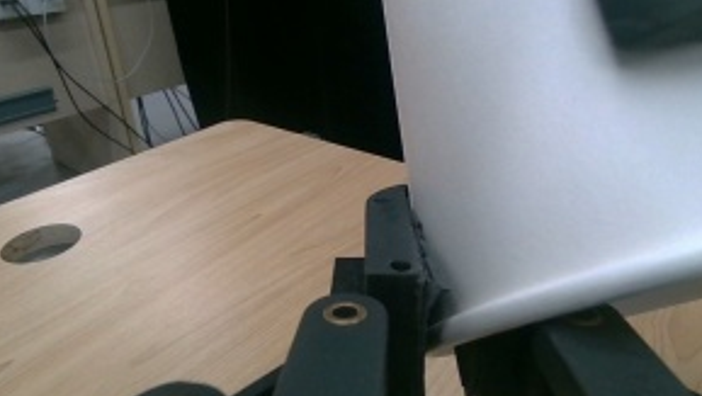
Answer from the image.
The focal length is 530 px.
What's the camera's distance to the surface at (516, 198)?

3.1 in

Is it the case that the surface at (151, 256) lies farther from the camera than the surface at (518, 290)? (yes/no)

yes

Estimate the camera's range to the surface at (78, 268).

13.4 in

